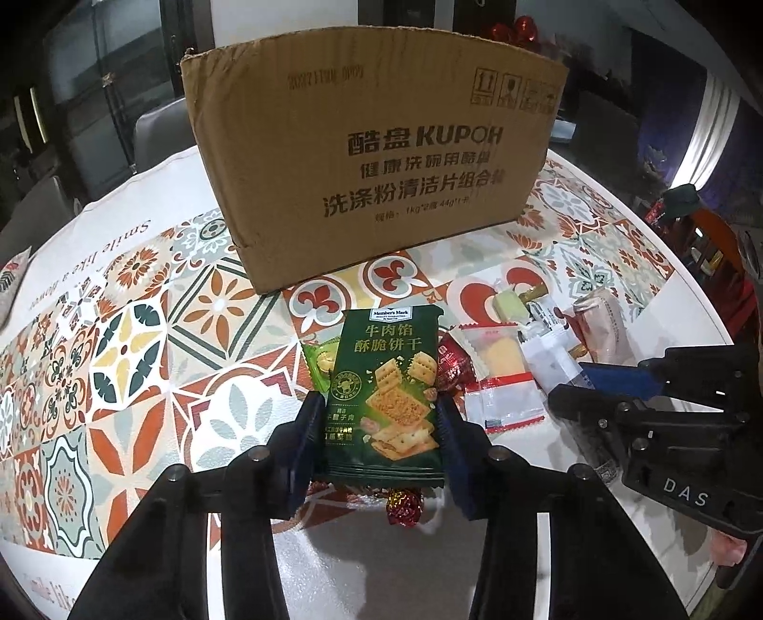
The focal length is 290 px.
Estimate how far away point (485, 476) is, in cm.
7.1
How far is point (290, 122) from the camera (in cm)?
10.0
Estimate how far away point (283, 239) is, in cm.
15.2
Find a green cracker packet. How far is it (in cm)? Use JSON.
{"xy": [380, 433], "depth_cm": 10.6}
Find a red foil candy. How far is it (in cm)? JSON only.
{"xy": [404, 502], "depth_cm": 10.5}
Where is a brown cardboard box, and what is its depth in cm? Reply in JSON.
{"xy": [345, 145], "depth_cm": 12.1}
